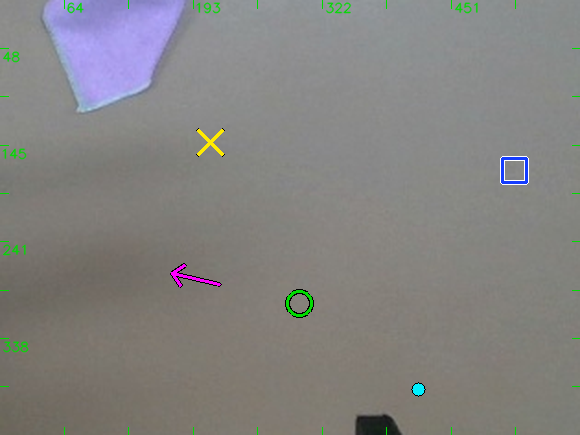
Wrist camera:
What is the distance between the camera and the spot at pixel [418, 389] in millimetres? 701
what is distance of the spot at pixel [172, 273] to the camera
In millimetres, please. 642
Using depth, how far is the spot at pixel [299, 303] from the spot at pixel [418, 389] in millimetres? 144
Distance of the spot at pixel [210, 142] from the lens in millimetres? 617
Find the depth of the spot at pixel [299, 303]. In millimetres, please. 665
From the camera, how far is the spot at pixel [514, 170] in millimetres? 658
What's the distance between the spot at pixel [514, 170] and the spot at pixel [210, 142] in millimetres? 270
